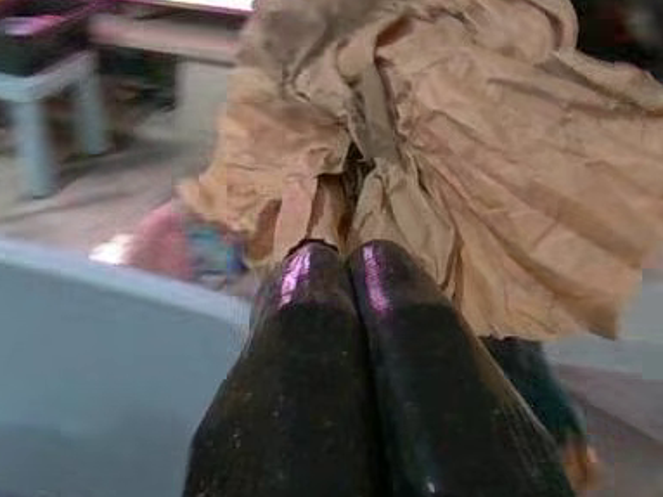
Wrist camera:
| the spot at pixel column 161, row 231 depth | 115.8 centimeters |
| camera proximity the spot at pixel column 364, row 406 vs the crumpled brown paper at pixel column 490, row 156 | the spot at pixel column 364, row 406 |
| real distance the spot at pixel column 421, row 54 to the crumpled brown paper at pixel column 490, row 156 | 2.5 centimeters |
| shallower of the spot at pixel column 476, row 139 and the spot at pixel column 369, row 432 | the spot at pixel column 369, row 432 |
| the spot at pixel column 423, row 187–the spot at pixel column 369, row 432 distance | 7.4 centimeters |
| 3D distance between the spot at pixel column 364, row 406 and the spot at pixel column 161, row 231 | 113.2 centimeters |
| Distance (the spot at pixel column 502, row 25, the spot at pixel column 476, row 139) | 2.4 centimeters |
| depth at the spot at pixel column 502, row 25 | 13.5 centimeters |
